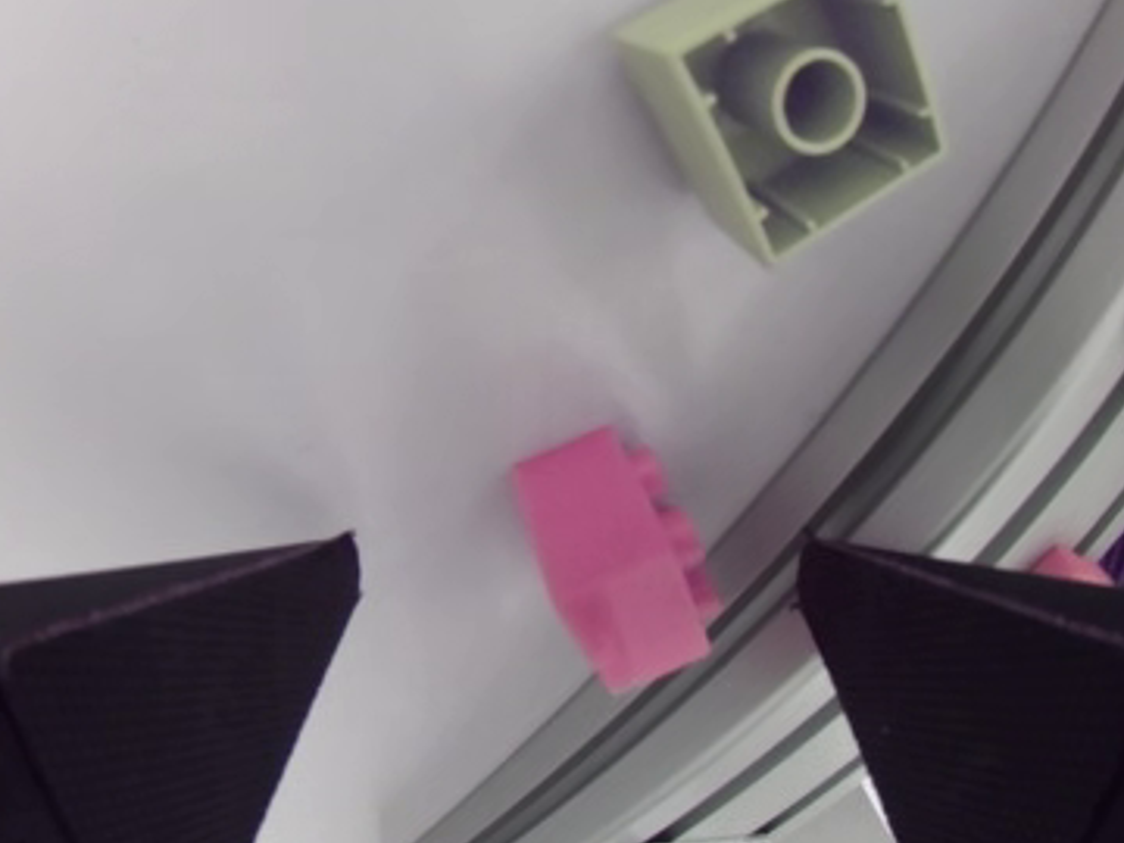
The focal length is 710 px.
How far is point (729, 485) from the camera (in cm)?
13.8
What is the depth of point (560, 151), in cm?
9.4
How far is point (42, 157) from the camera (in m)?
0.07
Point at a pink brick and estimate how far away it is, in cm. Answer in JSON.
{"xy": [613, 557], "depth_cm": 9.9}
